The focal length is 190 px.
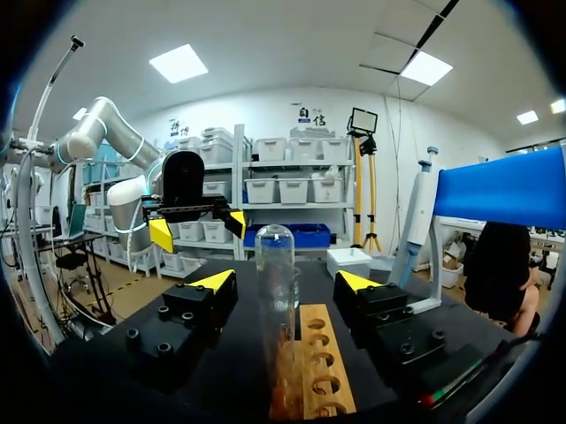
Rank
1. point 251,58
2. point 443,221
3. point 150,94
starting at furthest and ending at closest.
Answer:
point 150,94 → point 251,58 → point 443,221

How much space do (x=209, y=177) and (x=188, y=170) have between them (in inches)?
87.98

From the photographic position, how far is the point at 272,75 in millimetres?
2016

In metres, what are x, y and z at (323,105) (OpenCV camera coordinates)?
(0.504, -1.397, 2.288)

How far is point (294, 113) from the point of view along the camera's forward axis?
2.304 metres

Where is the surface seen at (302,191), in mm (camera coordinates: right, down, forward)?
(139, -138, 1709)

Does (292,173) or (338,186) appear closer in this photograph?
(338,186)

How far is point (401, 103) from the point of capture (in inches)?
88.12

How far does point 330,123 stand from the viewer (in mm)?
2289

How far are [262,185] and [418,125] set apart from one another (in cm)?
263.0

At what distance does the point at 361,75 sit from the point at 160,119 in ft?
10.492

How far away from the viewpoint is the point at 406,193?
2255 mm

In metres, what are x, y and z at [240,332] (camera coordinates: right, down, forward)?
(-0.080, 0.219, 0.263)

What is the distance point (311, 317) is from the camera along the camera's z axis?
19.4 centimetres

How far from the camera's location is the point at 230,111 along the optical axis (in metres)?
2.342

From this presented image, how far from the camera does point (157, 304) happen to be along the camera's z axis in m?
0.300

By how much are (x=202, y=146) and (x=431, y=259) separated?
3.330 meters

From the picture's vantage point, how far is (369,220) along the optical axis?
2.216 m

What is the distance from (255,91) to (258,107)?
0.303 m

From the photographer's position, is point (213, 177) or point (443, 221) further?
point (213, 177)

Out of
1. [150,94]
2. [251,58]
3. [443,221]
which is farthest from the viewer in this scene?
[150,94]

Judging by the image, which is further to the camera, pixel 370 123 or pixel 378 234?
pixel 378 234

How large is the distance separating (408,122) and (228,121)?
8.892 feet
